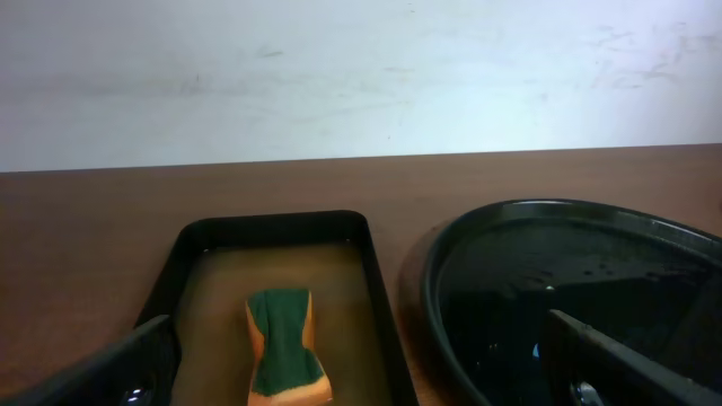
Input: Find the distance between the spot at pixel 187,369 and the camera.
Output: approx. 276 millimeters
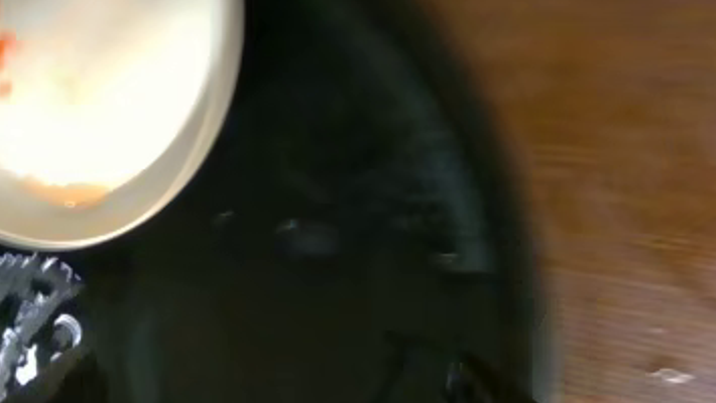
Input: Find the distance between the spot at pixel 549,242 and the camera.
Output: approx. 221 millimeters
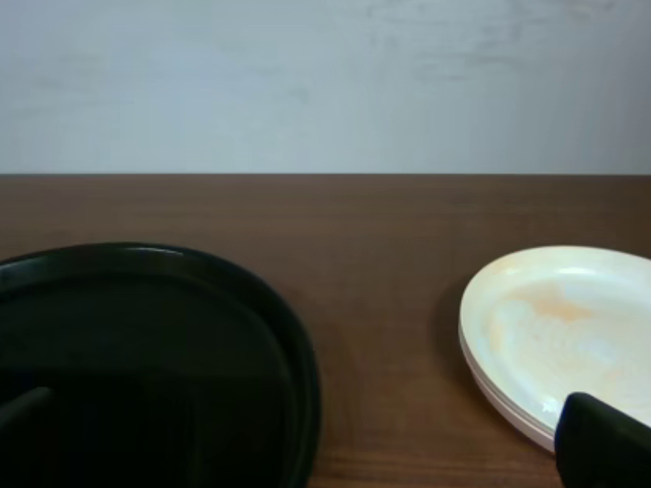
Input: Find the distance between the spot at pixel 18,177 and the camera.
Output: approx. 663 millimeters
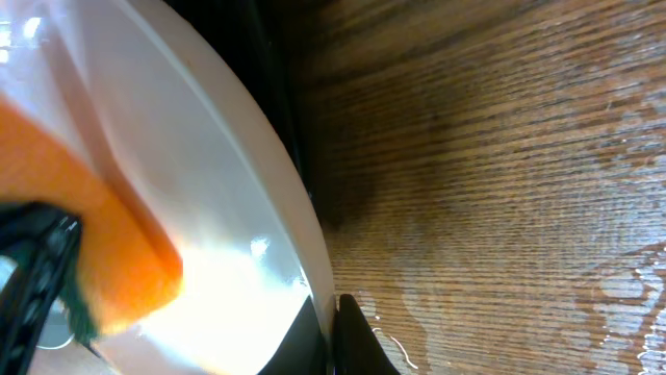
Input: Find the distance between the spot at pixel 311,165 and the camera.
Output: approx. 112 millimeters
